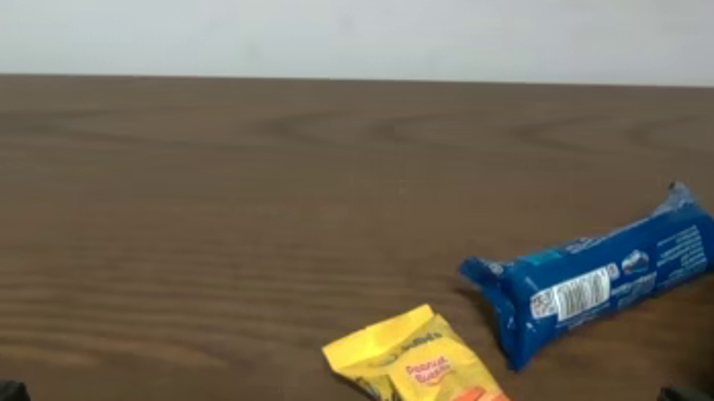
(1) What depth does the camera see the surface at (487, 209) at?
(A) 42.9 cm
(B) 28.7 cm
Solution: A
(2) Which one is closer to the lens, the surface at (336, 72) or the surface at (7, 336), in this image?
(A) the surface at (7, 336)
(B) the surface at (336, 72)
Solution: A
(3) Camera distance of the surface at (332, 5)?
(A) 56.8 cm
(B) 29.4 cm
(C) 15.3 cm
Solution: A
(4) If I'm looking through this camera, how far away is the surface at (690, 260)?
(A) 15.1 cm
(B) 36.1 cm
(C) 23.3 cm
(D) 55.7 cm
Solution: B
(5) How far does the camera sit from the surface at (150, 293)?
(A) 19.4 cm
(B) 34.7 cm
Solution: B
(6) Estimate depth: the surface at (205, 352).
(A) 31.5 cm
(B) 80.0 cm
(C) 127.7 cm
(D) 50.2 cm
Solution: A
